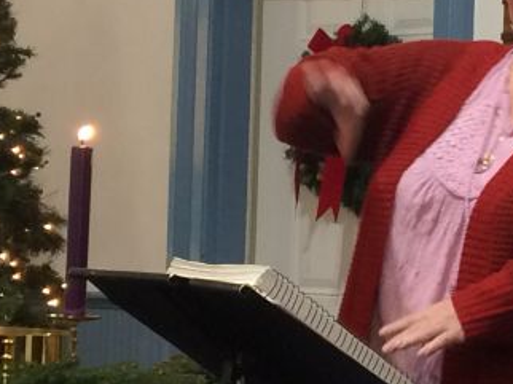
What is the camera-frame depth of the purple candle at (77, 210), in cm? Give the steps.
Opposite edges: (83, 124), (73, 319)
Physical size parallel to the image plane: about 24.7 cm
Apparent size = sqrt((83 - 73)^2 + (319 - 124)^2) = 195 px
Focal length: about 1750 px
Distance = focal length * physical size / apparent size = 1750 * 24.7 / 195 = 221.7 cm
